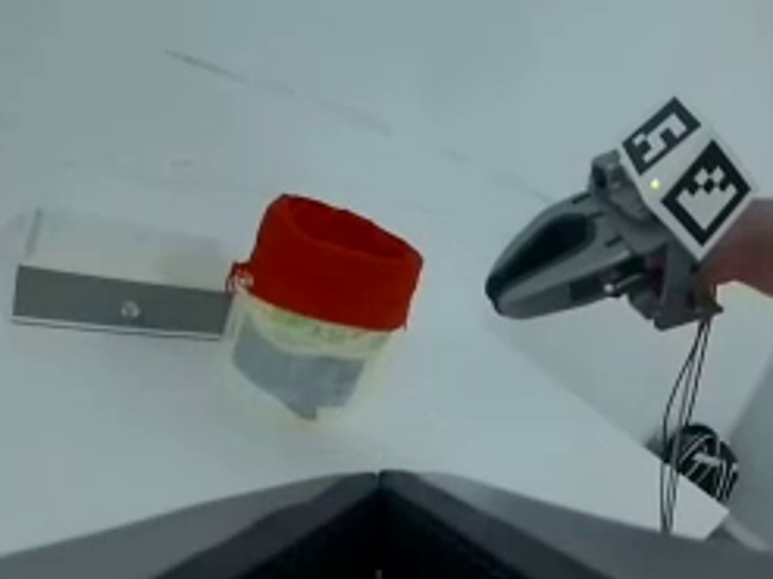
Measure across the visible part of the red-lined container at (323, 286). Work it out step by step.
Real span ~ 16.6 cm
Edges: (240, 263), (384, 346)
Apparent span = sqrt((384 - 240)**2 + (346 - 263)**2) = 166 px
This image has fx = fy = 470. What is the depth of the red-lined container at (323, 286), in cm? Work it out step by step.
Depth = focal length * real span / apparent span = 470 * 16.6 / 166 = 47.0 cm
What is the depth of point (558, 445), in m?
0.584
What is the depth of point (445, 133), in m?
0.759
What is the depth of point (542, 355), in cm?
114.1
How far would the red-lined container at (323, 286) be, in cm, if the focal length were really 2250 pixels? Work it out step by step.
Depth = focal length * real span / apparent span = 2250 * 16.6 / 166 = 225.0 cm
